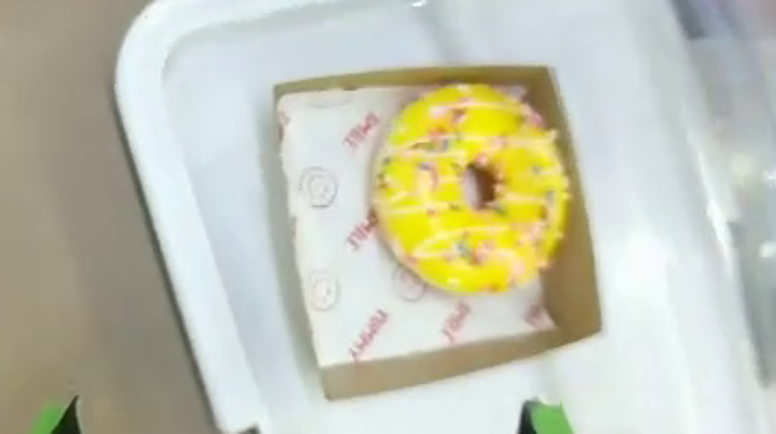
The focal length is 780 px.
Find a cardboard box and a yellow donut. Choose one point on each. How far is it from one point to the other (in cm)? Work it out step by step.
Cardboard box: at (569, 283), depth ≈ 35.2 cm
Yellow donut: at (472, 193), depth ≈ 33.9 cm
Gap in the image plane ≈ 6.7 cm
Depth gap = 35.2 - 33.9 = 1.3 cm
Distance = √(gap in the image plane² + depth gap²) = √(6.7² + 1.3²) = 6.8 cm
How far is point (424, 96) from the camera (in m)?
0.358
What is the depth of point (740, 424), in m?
0.398
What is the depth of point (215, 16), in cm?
31.8
